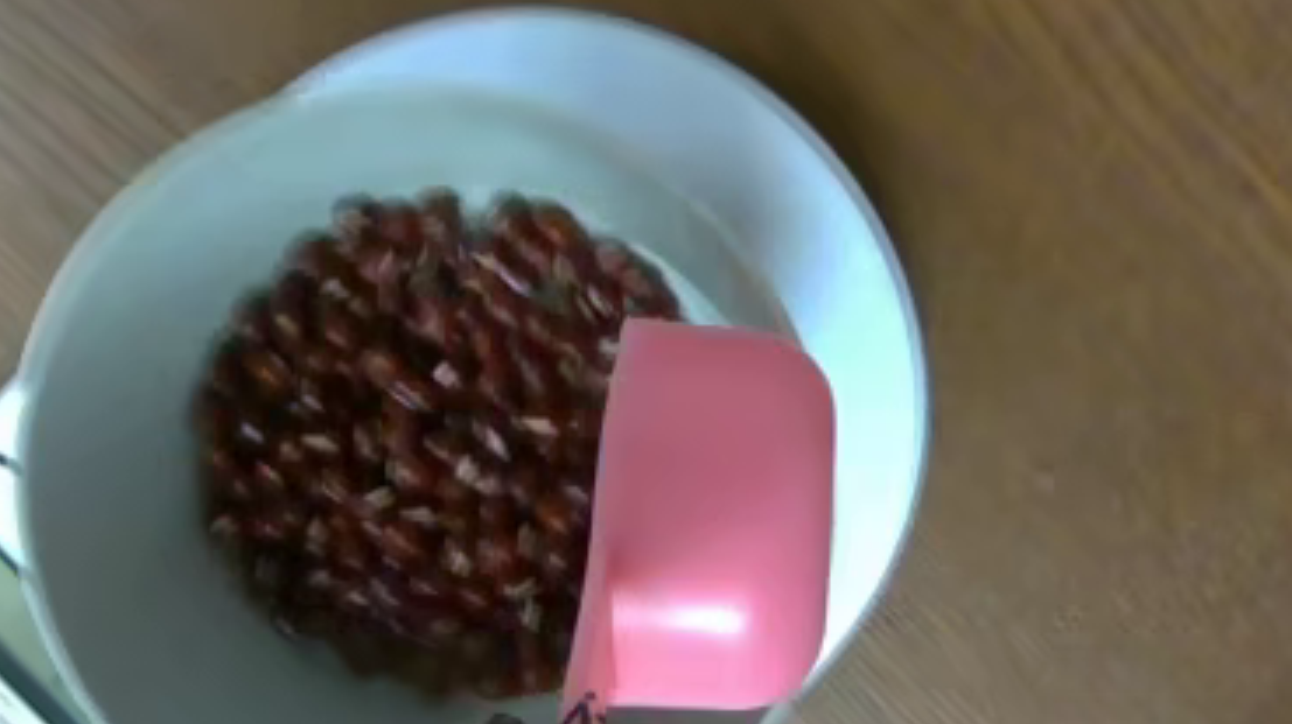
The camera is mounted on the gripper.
Q1. Can you estimate how wide the pink plastic measuring spoon actually is? Use cm. Just the number.
A1. 2.4

Q2. The pink plastic measuring spoon — depth? Use cm. Just the number.
A2. 11.0

Q3. What would the pink plastic measuring spoon measure tip to tip? Use cm. Just the number.
A3. 3.9

